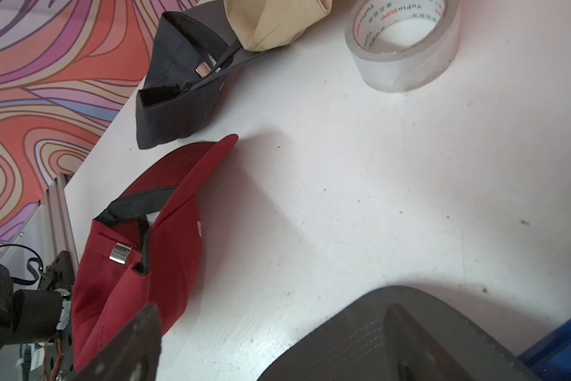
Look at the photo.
What translation, sideways and vertical only, points the jaws at the tape roll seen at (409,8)?
Approximately 140 mm to the right and 82 mm up.
If the hand keeps moving straight where it points, how far until the fingertips are level with the tape roll?
Approximately 275 mm.
Robot self-check: advance 100 mm in gripper direction; still short of the small metal buckle seen at (122,251)? Write 1 for yes and 0 for no.
1
Operator check: the small metal buckle seen at (122,251) left or right of TCP?
That's left.
